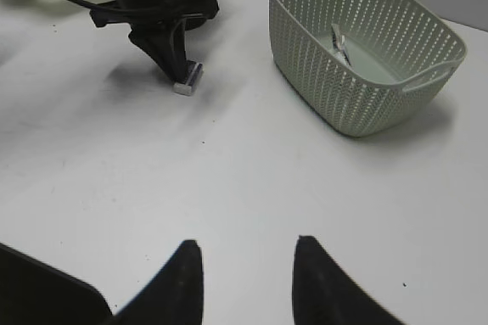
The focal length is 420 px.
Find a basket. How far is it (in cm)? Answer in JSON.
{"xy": [406, 53], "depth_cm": 50.3}
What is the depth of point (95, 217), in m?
0.38
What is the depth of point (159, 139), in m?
0.44
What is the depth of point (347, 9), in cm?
55.1
